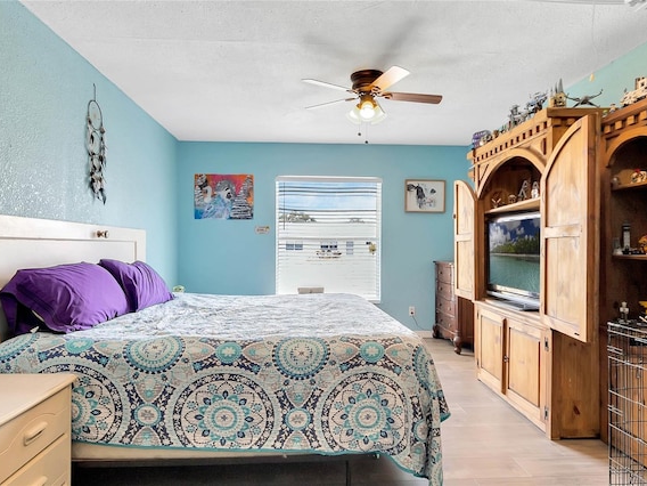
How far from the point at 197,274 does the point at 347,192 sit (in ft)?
6.95

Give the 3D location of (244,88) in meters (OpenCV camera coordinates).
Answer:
(-0.63, -1.22, 3.01)

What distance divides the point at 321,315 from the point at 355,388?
0.73m

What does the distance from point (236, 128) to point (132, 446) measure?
3.23 m

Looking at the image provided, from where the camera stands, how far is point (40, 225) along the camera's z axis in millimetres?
2020

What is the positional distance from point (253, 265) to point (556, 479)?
11.6ft

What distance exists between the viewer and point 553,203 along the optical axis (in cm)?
230

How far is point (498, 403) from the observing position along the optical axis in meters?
2.87

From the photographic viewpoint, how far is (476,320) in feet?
11.0

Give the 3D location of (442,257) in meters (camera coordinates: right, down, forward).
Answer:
(1.51, 0.18, 4.90)

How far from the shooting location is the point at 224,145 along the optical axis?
4.64 meters

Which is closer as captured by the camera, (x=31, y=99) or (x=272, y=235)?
(x=31, y=99)

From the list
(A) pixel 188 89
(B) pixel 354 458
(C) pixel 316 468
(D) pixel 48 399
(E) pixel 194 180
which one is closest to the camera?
(D) pixel 48 399

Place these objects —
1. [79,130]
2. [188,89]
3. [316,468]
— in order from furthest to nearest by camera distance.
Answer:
[188,89]
[79,130]
[316,468]

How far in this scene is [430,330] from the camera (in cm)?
485

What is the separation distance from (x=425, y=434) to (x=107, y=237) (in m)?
2.45

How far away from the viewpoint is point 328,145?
475cm

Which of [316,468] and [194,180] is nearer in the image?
[316,468]

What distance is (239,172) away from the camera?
15.3 feet

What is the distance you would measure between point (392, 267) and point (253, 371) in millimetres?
3417

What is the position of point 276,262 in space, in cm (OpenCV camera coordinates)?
(-59, 25, 475)

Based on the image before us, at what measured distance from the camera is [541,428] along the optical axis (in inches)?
96.1
